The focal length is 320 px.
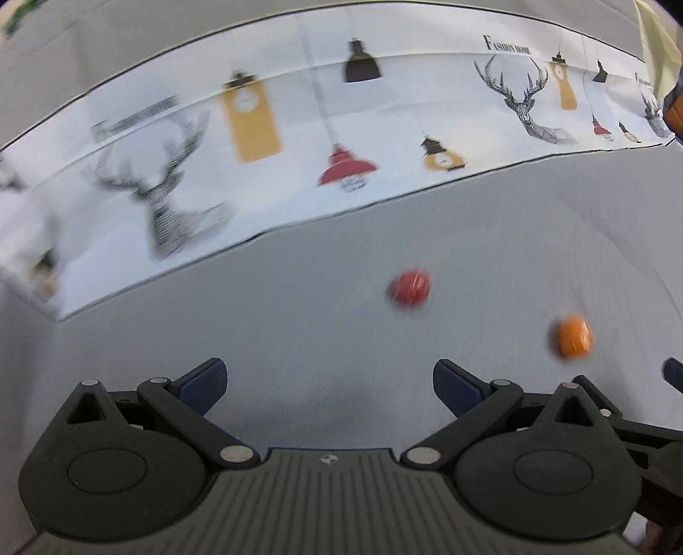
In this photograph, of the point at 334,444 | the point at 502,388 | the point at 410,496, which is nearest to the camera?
the point at 410,496

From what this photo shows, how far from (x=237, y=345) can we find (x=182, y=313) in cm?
7.8

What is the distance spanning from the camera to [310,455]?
61mm

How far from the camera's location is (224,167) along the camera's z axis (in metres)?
0.383

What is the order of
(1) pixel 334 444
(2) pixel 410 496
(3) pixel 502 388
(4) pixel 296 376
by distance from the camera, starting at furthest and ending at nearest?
(4) pixel 296 376, (1) pixel 334 444, (3) pixel 502 388, (2) pixel 410 496

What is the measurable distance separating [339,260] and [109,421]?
27.2cm

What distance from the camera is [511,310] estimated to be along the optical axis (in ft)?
0.855

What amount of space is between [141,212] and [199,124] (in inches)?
5.63

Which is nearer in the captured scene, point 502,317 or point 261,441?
point 261,441

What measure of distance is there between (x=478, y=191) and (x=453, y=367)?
0.310 meters

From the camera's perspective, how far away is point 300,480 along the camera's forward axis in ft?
0.172

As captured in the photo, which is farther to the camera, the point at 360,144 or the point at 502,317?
the point at 360,144

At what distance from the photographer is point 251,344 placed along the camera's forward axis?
273 millimetres

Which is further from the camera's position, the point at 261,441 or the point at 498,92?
the point at 498,92

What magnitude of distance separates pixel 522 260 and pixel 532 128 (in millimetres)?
324

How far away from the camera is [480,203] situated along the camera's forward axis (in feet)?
1.137

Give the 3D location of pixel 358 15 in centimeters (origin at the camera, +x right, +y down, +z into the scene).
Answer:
(3.6, -37.1, 31.9)

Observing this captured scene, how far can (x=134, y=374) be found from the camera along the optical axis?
0.861 ft

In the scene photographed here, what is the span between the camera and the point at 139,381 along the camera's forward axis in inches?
10.14

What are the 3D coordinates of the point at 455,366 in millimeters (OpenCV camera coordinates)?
(52, 35, 123)

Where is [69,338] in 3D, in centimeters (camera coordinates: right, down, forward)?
(-33.2, 6.9, 29.3)

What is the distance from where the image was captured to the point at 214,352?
0.889ft
